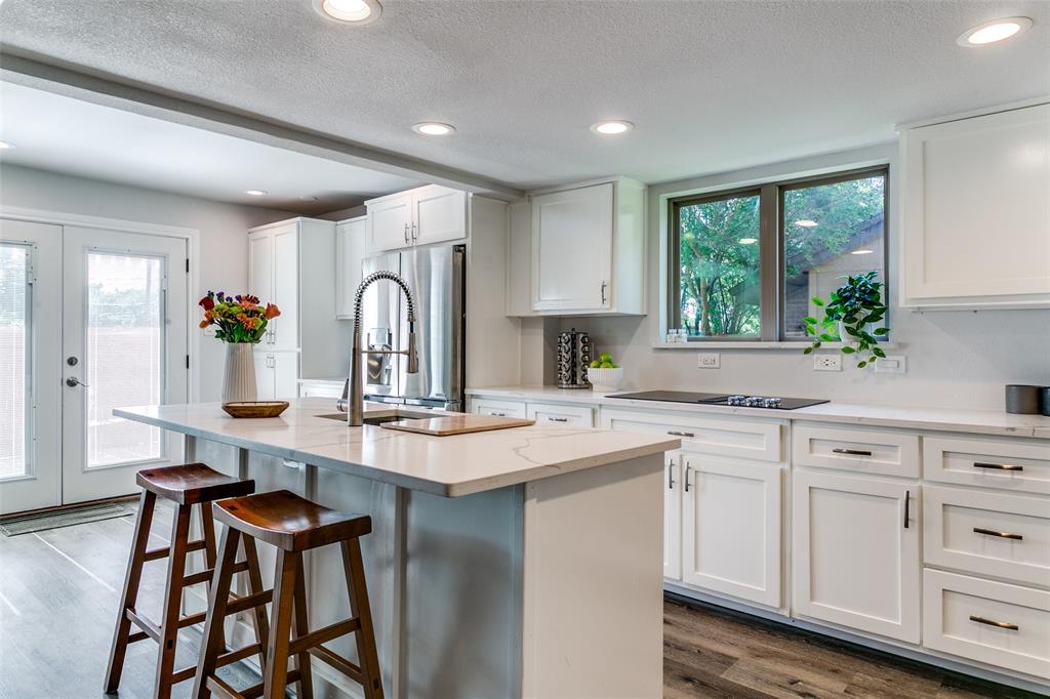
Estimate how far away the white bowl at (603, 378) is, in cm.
369.1
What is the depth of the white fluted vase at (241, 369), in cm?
255.9
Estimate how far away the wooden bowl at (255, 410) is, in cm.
242.8
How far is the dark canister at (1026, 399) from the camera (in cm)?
256.1
